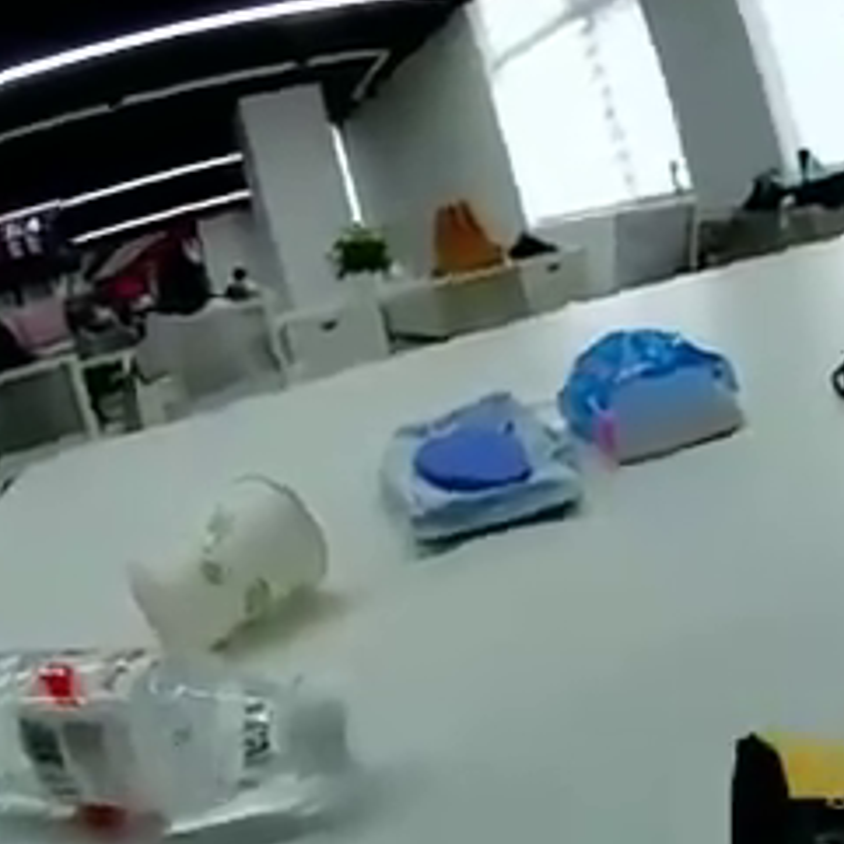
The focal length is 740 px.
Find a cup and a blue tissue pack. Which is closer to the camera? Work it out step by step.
Cup: at (257, 555), depth ≈ 36.7 cm
Blue tissue pack: at (485, 467), depth ≈ 50.1 cm
Depths: 36.7 < 50.1
Closer: cup
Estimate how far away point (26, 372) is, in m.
3.274
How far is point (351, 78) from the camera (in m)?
6.027
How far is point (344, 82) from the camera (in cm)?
603.5
